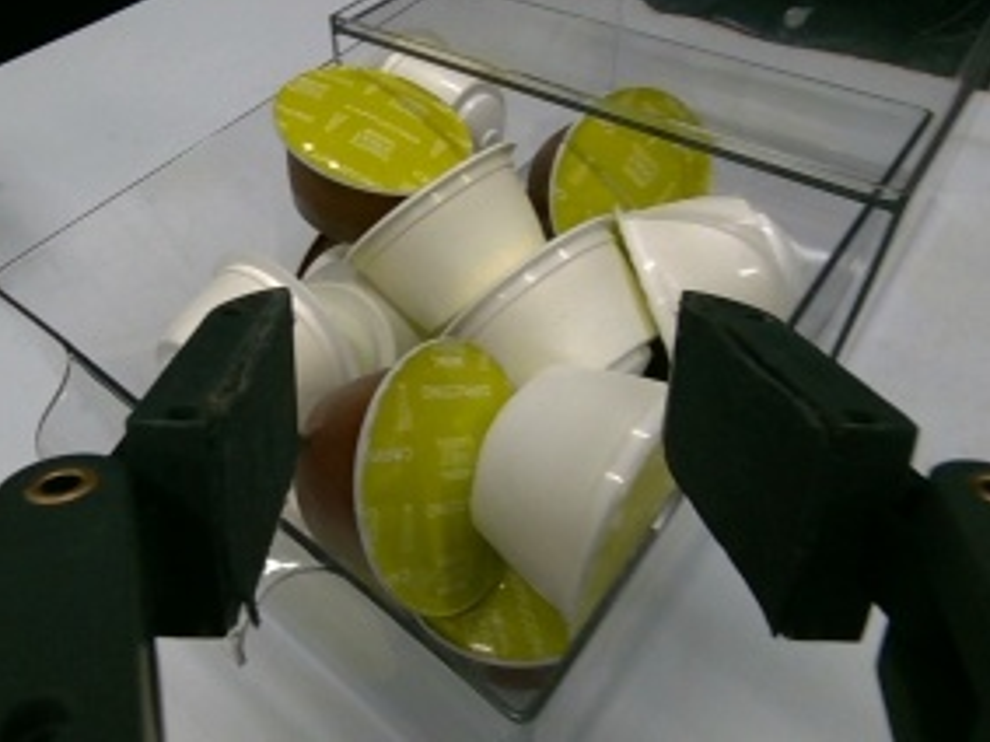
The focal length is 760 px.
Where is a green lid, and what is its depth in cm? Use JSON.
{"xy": [425, 470], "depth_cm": 13.9}
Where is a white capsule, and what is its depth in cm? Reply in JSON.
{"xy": [564, 477], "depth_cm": 12.1}
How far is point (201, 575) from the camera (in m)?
0.073
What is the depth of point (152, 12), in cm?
50.9
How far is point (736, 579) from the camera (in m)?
0.207
